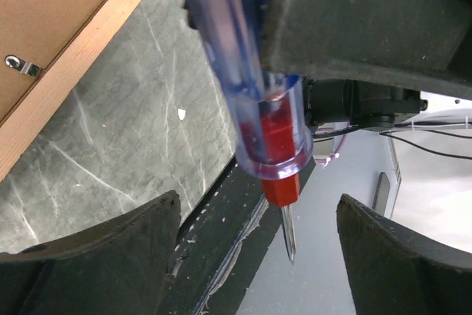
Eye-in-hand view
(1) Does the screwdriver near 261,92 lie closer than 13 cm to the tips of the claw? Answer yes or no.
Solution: yes
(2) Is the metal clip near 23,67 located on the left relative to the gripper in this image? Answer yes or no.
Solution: yes
